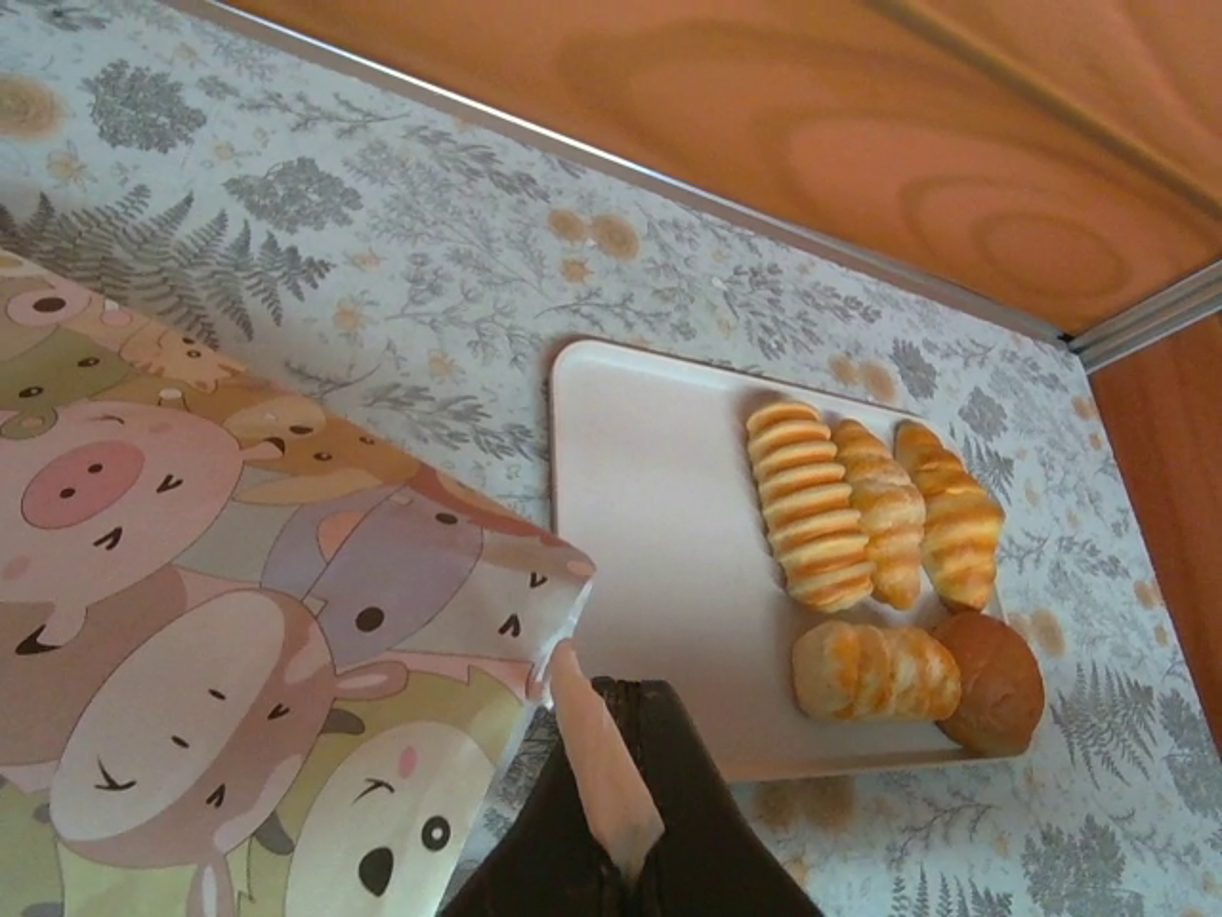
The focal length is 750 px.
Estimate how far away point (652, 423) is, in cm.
49.6
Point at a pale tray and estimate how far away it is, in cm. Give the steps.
Location: (690, 610)
Edge pixels: (718, 369), (789, 775)
Size in the image = sqrt((789 - 718)^2 + (775 - 369)^2) = 412 px
Actual size: about 27.1 cm
Depth = focal length * actual size / size in the image = 750 * 27.1 / 412 = 49.3 cm
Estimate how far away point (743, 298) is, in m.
0.60
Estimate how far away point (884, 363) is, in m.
0.65
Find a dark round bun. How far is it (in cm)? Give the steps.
Location: (995, 721)
Edge pixels: (985, 616), (994, 755)
Size in the image = sqrt((994 - 985)^2 + (755 - 616)^2) = 139 px
Actual size: about 9.2 cm
Depth = focal length * actual size / size in the image = 750 * 9.2 / 139 = 49.6 cm
